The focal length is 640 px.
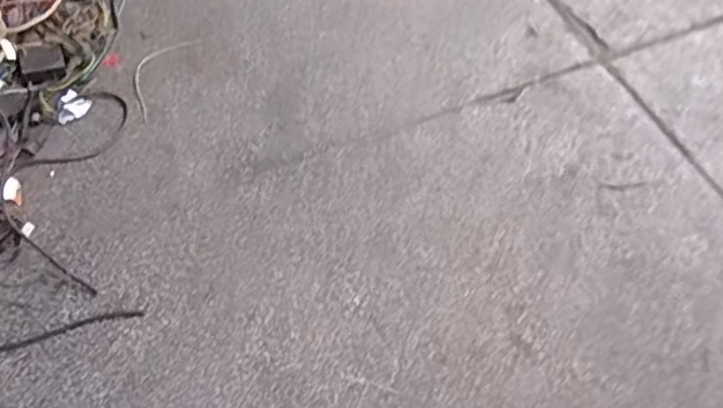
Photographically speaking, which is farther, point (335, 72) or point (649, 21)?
point (649, 21)

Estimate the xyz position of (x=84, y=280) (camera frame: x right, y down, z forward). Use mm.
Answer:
(-372, 101, 810)

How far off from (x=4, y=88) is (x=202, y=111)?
302 mm

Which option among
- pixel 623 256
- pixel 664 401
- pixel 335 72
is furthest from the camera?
pixel 335 72

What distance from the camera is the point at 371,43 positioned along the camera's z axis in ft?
3.505

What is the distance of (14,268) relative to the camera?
0.804 meters

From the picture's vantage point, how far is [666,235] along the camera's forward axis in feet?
3.089

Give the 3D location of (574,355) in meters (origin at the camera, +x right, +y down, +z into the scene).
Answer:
(0.253, 0.187, 0.838)

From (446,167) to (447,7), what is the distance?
1.025ft

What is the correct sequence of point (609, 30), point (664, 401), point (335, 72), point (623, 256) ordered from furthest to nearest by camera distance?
1. point (609, 30)
2. point (335, 72)
3. point (623, 256)
4. point (664, 401)

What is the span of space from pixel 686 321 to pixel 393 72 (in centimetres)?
52.3

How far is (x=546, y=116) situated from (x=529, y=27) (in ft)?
0.590

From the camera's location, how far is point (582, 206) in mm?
950

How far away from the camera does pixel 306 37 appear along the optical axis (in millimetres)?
1063

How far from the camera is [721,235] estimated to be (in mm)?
949

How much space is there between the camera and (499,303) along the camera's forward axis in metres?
0.863

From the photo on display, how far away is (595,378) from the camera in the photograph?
826 mm

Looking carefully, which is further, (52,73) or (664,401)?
(52,73)

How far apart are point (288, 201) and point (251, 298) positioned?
157 millimetres

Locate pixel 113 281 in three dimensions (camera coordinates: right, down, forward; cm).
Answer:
(-33.2, 10.3, 81.3)

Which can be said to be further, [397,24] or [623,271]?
[397,24]

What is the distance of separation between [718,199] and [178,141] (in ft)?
2.451

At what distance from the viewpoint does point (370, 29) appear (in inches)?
42.64
